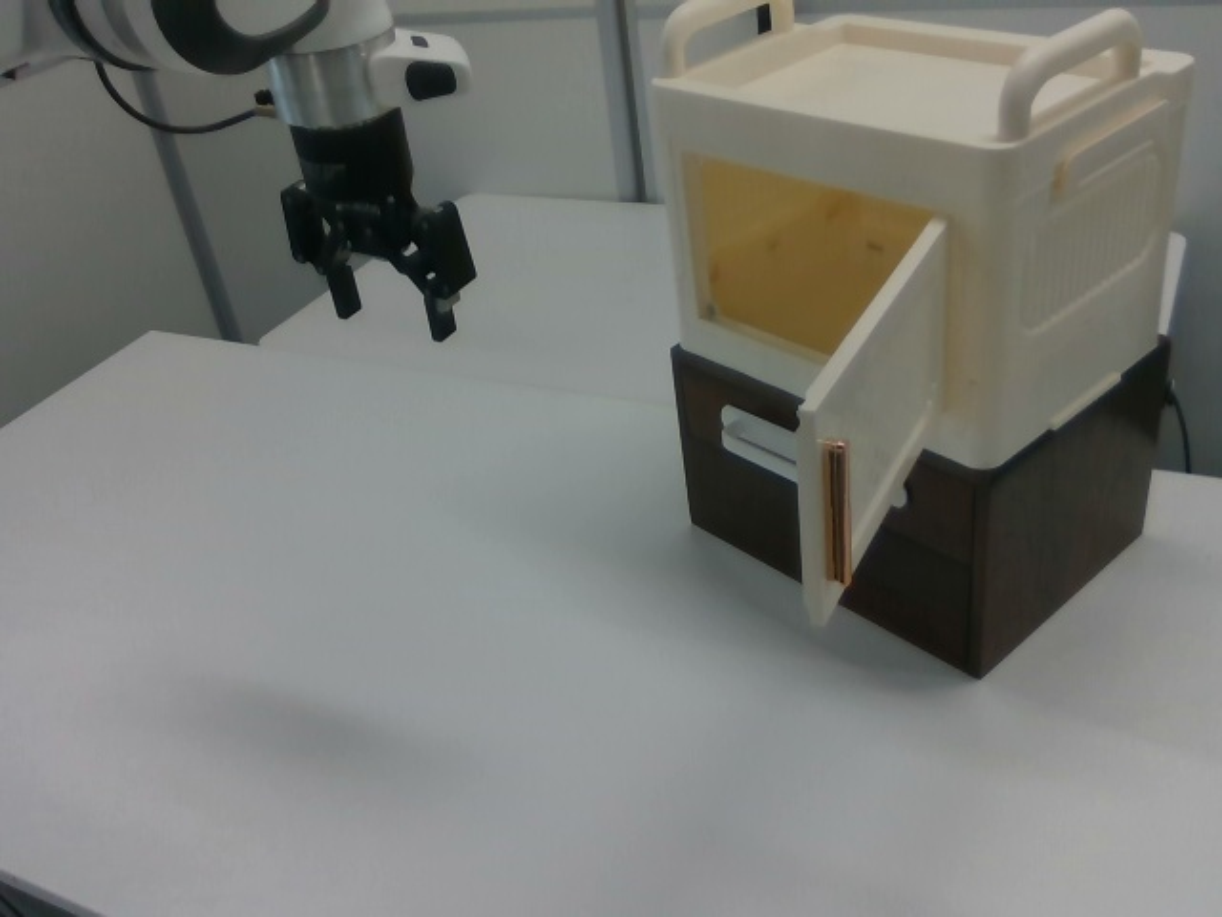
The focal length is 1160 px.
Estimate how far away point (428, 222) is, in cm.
78.4
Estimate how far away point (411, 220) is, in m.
0.803
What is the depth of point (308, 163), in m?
0.776
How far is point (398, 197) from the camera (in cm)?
79.3
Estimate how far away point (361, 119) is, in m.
0.758
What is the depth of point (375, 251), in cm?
83.0
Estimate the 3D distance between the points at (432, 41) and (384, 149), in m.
0.080
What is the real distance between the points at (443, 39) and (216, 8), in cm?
19.2
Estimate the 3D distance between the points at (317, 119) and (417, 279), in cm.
13.1
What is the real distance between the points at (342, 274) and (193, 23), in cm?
27.2
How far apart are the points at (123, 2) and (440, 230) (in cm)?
23.7
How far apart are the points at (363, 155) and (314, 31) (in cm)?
8.7
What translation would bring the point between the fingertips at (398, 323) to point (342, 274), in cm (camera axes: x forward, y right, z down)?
-0.1, -4.2, -3.8
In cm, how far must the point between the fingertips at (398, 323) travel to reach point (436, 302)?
5.9
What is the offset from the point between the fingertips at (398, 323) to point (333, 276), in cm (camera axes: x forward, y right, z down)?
-0.5, -4.8, -3.5
